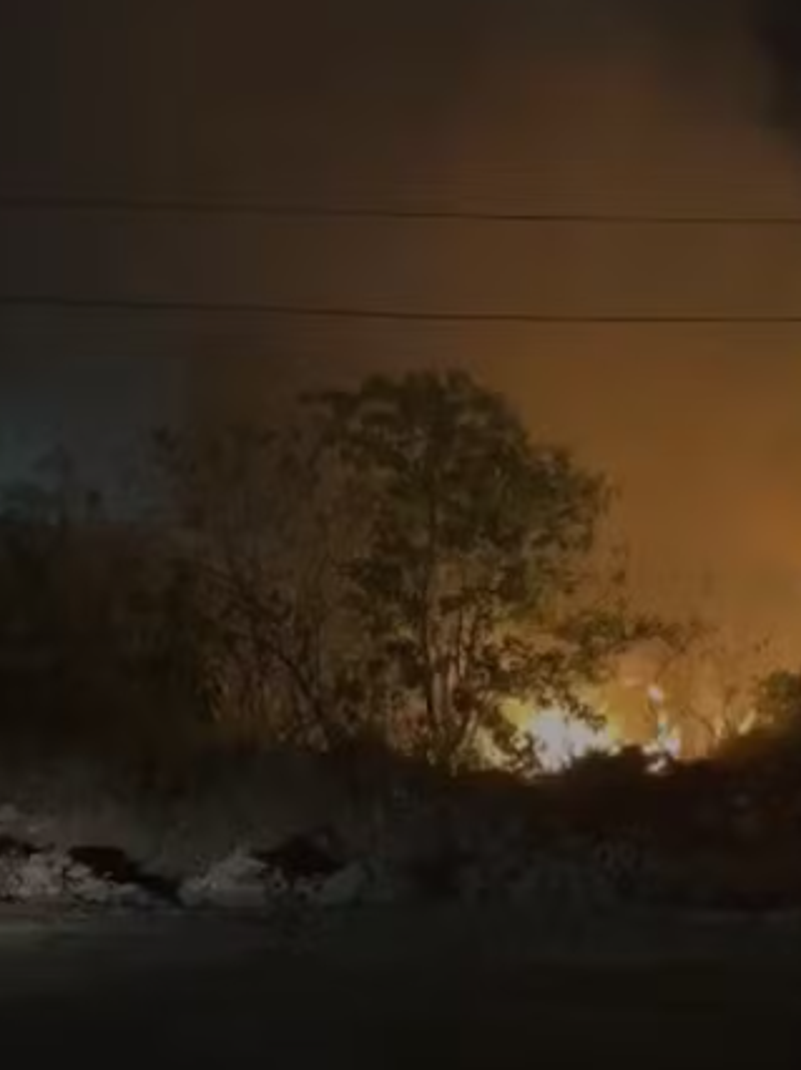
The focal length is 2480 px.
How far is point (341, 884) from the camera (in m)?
14.031
